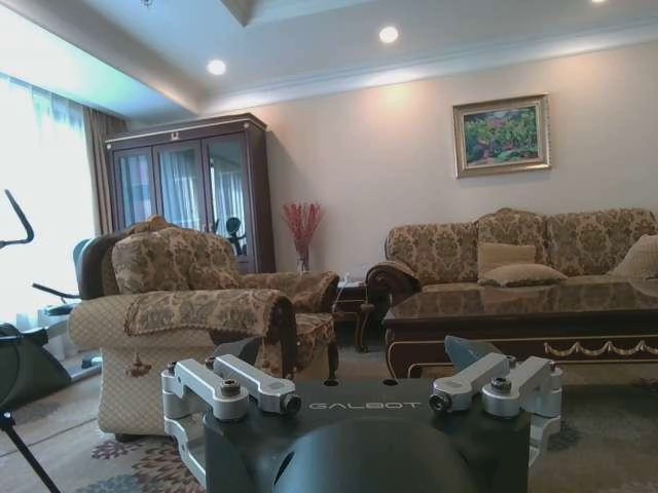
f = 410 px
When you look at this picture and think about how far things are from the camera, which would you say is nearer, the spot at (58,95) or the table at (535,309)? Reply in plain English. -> It's the table at (535,309).
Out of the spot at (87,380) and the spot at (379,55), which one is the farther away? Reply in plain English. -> The spot at (379,55) is deeper.
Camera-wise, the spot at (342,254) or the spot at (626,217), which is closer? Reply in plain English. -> The closer one is the spot at (626,217).
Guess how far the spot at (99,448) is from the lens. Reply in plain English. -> It's roughly 1.8 metres from the lens.
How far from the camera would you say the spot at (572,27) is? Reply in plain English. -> Roughly 3.4 metres from the viewpoint.
